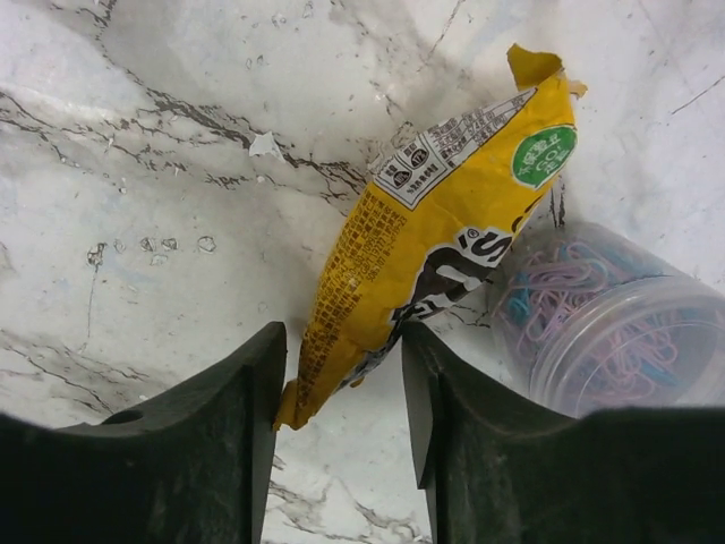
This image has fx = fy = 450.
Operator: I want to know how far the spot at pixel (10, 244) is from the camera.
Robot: Its depth is about 5.5 in.
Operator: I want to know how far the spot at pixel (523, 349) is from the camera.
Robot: Its depth is about 5.1 in.
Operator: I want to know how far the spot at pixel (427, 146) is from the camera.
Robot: Its depth is about 4.0 in.
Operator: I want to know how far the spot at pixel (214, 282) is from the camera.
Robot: Its depth is about 5.9 in.
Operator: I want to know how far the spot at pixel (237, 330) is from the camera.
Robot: Its depth is about 6.3 in.
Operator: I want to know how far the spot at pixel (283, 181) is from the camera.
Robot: Its depth is about 5.5 in.
